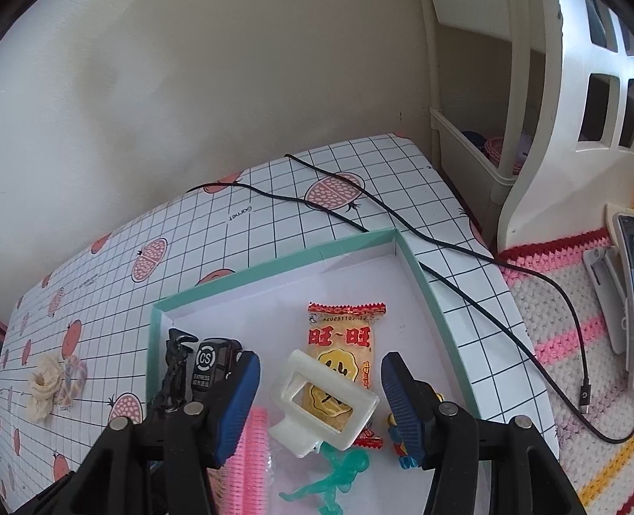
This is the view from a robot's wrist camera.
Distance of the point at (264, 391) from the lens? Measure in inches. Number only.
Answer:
7.0
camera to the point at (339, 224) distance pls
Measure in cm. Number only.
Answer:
26.4
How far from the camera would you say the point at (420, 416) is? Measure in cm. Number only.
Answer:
6.7
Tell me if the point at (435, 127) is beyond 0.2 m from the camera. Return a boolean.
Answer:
True
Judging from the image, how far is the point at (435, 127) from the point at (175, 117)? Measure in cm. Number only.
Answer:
42.8
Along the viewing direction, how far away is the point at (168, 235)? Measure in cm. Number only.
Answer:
33.4
